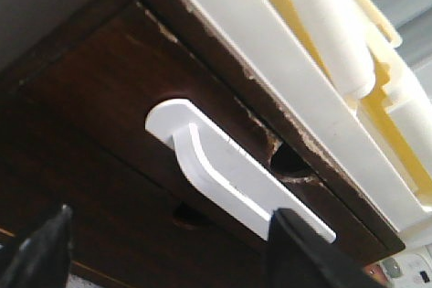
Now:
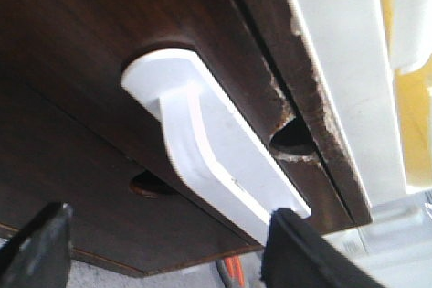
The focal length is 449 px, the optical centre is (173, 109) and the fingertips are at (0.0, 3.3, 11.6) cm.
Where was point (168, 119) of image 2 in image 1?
[178, 146]
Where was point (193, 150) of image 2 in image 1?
[195, 162]
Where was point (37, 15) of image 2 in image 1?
[88, 90]
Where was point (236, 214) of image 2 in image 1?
[243, 213]
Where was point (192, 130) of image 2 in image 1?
[193, 149]
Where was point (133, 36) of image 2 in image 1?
[147, 94]
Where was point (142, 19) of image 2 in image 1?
[149, 83]
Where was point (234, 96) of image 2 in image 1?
[227, 129]
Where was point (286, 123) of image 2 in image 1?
[276, 148]
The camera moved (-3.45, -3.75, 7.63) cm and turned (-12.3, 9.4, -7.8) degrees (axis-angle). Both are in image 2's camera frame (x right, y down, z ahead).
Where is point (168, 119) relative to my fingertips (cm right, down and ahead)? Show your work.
Same point in image 1: (178, 146)
Lens distortion: small
Corrected for the turn = (178, 146) rotated by (12.3, -9.4, 7.8) degrees = (105, 44)
Parallax in y = 44 − 119 = -75 px
Pixels from centre = 44 − 109 = -65 px
Depth = (focal length × move down − pixels from centre × move ahead) ÷ parallax = (449 × (-3.75) − (-65) × 7.63) ÷ (-75) = (-1683.75 − (-495.95)) ÷ (-75) = -1187.8 ÷ (-75) = 15.8 cm
Right of the camera = (x − centre x) × depth ÷ focal length = (168 − 173) × 15.8 ÷ 449 = -0.2 cm
Down from the camera = (y − centre y) × depth ÷ focal length = (119 − 109) × 15.8 ÷ 449 = 0.4 cm
Offset = (right, down, depth) − fingertips = (-0.2, 0.4, 15.8) − (0.0, 3.3, 11.6) = (-0.2, -2.9, 4.2) cm
Between the fingers? no
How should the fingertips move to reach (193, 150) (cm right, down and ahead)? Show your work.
Same point in image 1: (195, 162)
Lens distortion: small
Corrected for the turn = (195, 162) rotated by (12.3, -9.4, 7.8) degrees = (120, 63)
Parallax in y = 63 − 150 = -87 px
Pixels from centre = 63 − 109 = -46 px
Depth = (focal length × move down − pixels from centre × move ahead) ÷ parallax = (449 × (-3.75) − (-46) × 7.63) ÷ (-87) = (-1683.75 − (-350.98)) ÷ (-87) = -1332.77 ÷ (-87) = 15.3 cm
Right of the camera = (x − centre x) × depth ÷ focal length = (193 − 173) × 15.3 ÷ 449 = 0.7 cm
Down from the camera = (y − centre y) × depth ÷ focal length = (150 − 109) × 15.3 ÷ 449 = 1.4 cm
Offset = (right, down, depth) − fingertips = (0.7, 1.4, 15.3) − (0.0, 3.3, 11.6) = (0.7, -1.9, 3.7) cm
Between the fingers? no
